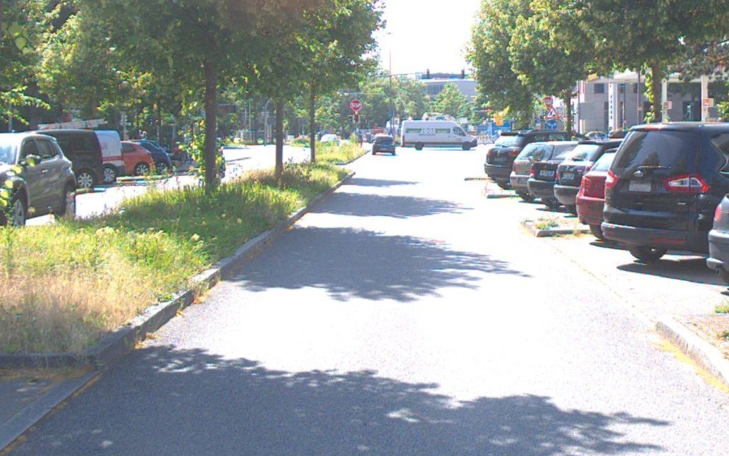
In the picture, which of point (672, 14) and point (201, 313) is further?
point (672, 14)

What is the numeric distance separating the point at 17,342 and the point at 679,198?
794 cm

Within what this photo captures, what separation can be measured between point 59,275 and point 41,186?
33.2 feet

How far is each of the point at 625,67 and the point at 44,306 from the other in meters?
14.4

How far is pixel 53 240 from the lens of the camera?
11.7 meters

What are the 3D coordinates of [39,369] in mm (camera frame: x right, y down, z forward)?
(-1989, 819, 7272)

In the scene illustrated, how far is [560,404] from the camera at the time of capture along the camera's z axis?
6.42 m

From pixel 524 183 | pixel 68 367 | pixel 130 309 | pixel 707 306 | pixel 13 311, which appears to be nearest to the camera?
pixel 68 367

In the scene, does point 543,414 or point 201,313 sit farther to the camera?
point 201,313

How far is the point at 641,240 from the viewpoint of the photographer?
1432cm

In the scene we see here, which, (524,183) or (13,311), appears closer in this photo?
(13,311)

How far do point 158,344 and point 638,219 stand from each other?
6994 mm

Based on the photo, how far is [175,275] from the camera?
10.5 meters

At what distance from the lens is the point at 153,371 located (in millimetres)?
7276

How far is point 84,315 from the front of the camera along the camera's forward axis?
818cm

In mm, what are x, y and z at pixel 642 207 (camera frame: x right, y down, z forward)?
(3291, -229, 13287)

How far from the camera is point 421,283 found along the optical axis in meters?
11.6

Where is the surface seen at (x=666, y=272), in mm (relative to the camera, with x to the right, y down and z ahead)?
(3334, 481, 12413)

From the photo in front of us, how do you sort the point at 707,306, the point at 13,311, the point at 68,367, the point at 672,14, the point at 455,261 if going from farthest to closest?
the point at 672,14, the point at 455,261, the point at 707,306, the point at 13,311, the point at 68,367

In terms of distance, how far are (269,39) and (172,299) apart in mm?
9683

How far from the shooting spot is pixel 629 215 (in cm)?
1351

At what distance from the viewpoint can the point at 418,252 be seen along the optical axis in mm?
14503

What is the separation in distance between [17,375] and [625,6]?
14.2 meters
